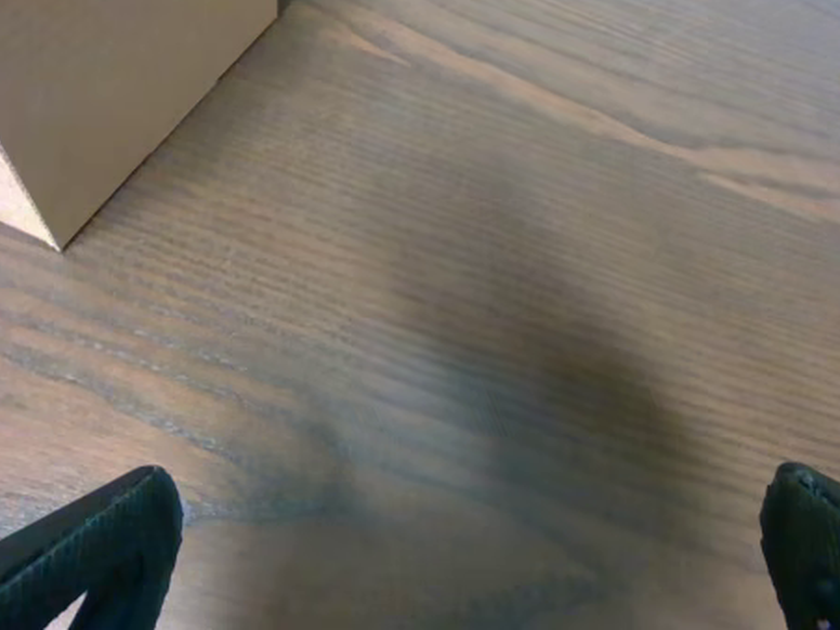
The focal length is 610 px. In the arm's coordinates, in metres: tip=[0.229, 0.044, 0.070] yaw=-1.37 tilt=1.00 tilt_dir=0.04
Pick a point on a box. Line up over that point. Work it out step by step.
Box: at (51, 60)
Where the gripper would land: (389, 576)
Offset right in the picture ≈ -0.103 m
Offset up in the picture ≈ 0.108 m
Picture right, in the arm's axes = (cos(yaw), sin(yaw)) = (cos(-1.37), sin(-1.37)) = (0.199, -0.980)
Picture up, in the arm's axes = (-sin(yaw), cos(yaw)) = (0.980, 0.199)
Move = offset right × picture right + offset up × picture up = -0.103 × (0.199, -0.980) + 0.108 × (0.980, 0.199) = (0.085, 0.122) m
Target = tip + move = (0.229, 0.044) + (0.085, 0.122) = (0.314, 0.166) m
Distance to move = √(0.085² + 0.122²) = 0.149 m
Lined up already (within 0.02 m)? 0.149 ≥ 0.02, so no
